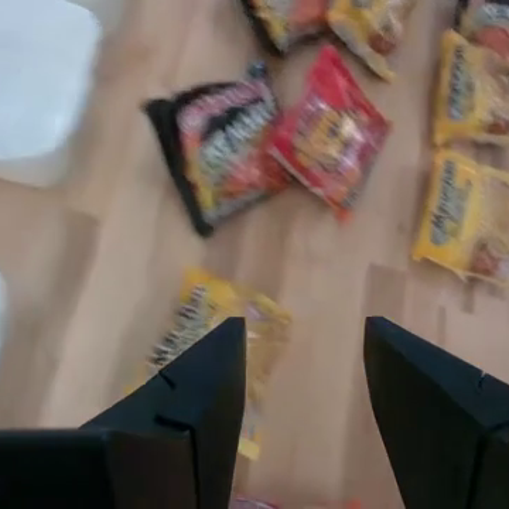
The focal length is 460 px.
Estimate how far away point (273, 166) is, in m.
0.450
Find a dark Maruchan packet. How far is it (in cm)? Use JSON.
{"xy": [212, 120], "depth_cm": 40.9}
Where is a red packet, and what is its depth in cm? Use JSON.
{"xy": [332, 132], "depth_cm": 44.7}
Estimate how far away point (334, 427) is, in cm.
42.7
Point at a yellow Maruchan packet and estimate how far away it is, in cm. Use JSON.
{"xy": [471, 218], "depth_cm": 50.5}
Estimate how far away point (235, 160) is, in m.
0.425
